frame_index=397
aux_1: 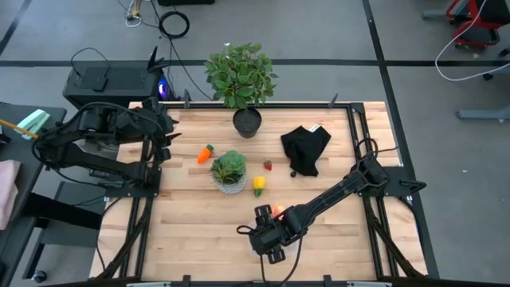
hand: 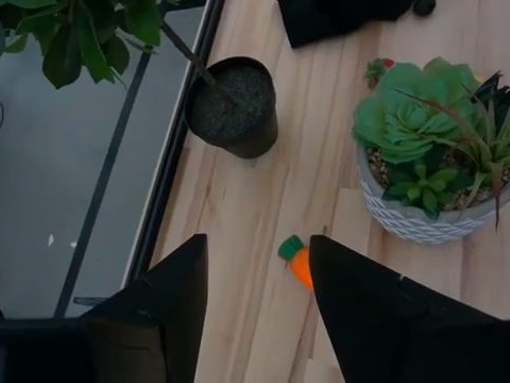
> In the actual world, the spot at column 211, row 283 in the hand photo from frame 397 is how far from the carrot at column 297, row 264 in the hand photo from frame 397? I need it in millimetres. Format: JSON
{"value_mm": 128}
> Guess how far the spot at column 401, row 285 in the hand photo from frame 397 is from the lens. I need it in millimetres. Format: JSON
{"value_mm": 73}
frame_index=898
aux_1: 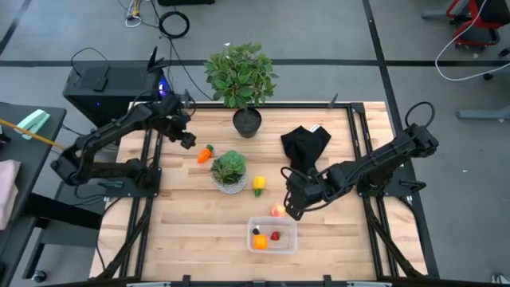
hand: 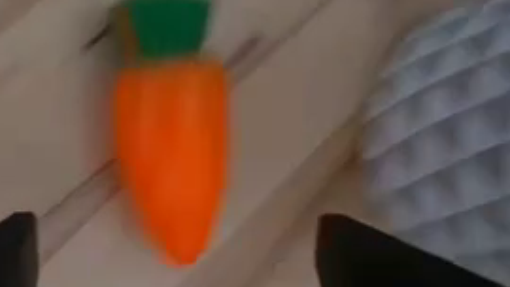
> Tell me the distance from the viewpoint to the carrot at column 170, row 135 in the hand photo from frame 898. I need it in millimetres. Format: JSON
{"value_mm": 186}
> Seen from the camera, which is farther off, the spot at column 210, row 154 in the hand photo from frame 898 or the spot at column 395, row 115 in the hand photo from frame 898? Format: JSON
{"value": "spot at column 395, row 115 in the hand photo from frame 898"}
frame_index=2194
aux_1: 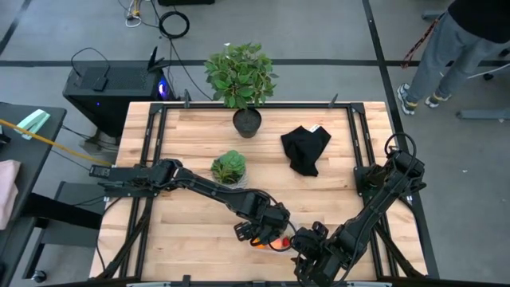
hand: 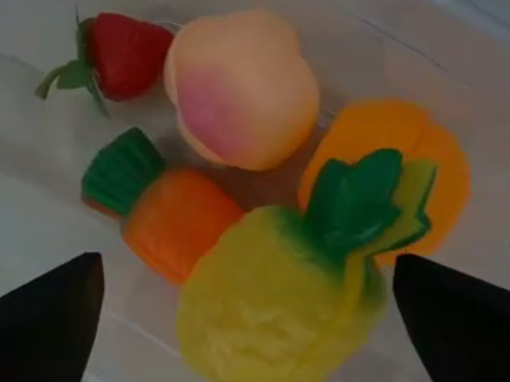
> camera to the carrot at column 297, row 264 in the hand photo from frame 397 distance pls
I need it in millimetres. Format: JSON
{"value_mm": 394}
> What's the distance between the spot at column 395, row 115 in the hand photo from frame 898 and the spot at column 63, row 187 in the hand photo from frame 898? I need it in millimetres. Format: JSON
{"value_mm": 130}
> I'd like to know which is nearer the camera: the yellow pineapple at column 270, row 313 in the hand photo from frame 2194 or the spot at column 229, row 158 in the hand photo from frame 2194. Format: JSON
{"value": "yellow pineapple at column 270, row 313 in the hand photo from frame 2194"}
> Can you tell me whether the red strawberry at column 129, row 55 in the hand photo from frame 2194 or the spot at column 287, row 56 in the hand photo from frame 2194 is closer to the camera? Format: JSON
{"value": "spot at column 287, row 56 in the hand photo from frame 2194"}
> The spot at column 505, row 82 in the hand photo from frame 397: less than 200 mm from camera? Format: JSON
{"value": false}
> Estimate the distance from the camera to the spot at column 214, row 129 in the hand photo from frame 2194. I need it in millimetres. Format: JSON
{"value_mm": 132}
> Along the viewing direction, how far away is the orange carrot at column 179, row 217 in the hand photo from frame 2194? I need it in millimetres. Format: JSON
{"value_mm": 144}
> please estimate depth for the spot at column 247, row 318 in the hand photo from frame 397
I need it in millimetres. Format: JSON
{"value_mm": 423}
